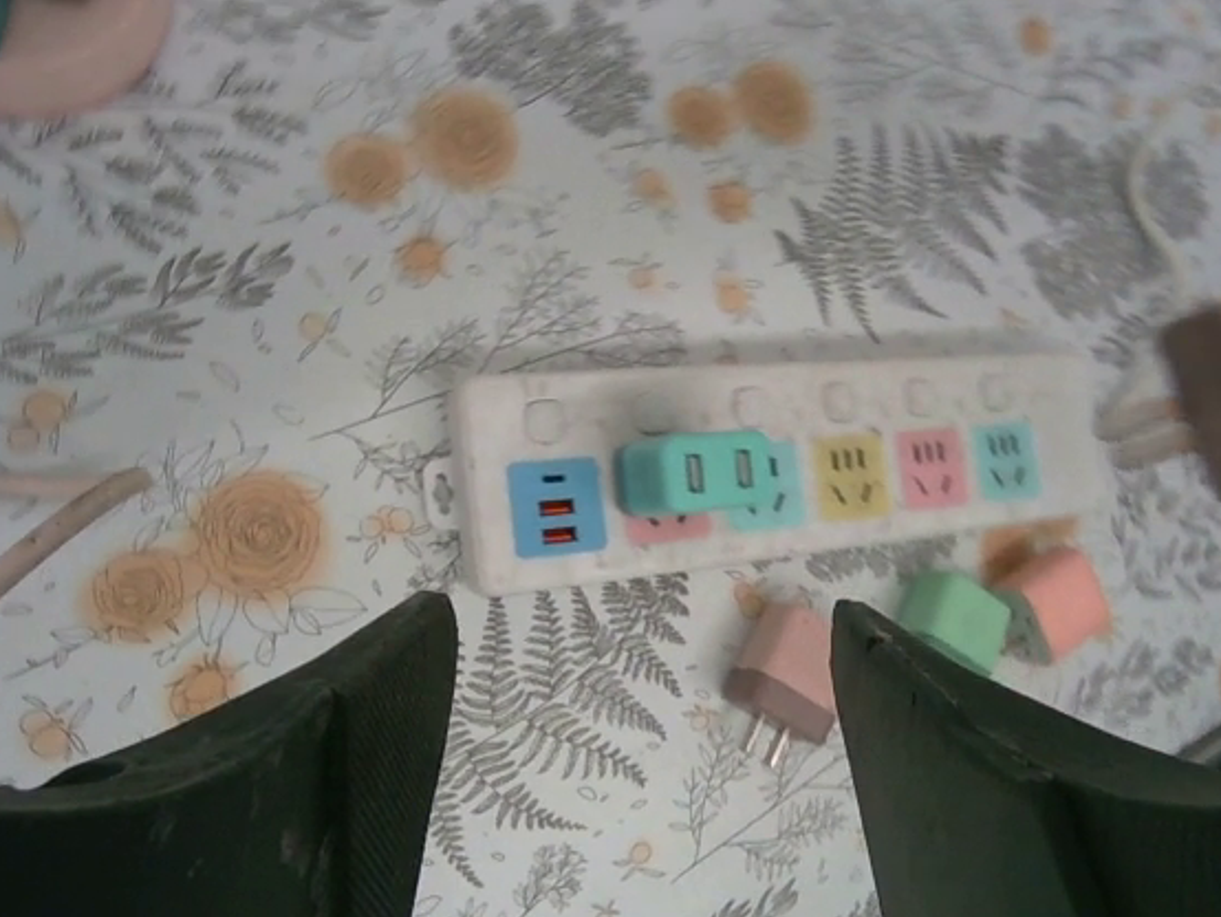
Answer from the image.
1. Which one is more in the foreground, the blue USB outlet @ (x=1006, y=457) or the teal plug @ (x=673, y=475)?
The teal plug.
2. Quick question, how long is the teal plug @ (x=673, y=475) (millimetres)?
53 mm.
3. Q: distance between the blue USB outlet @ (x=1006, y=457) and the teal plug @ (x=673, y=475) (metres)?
0.19 m.
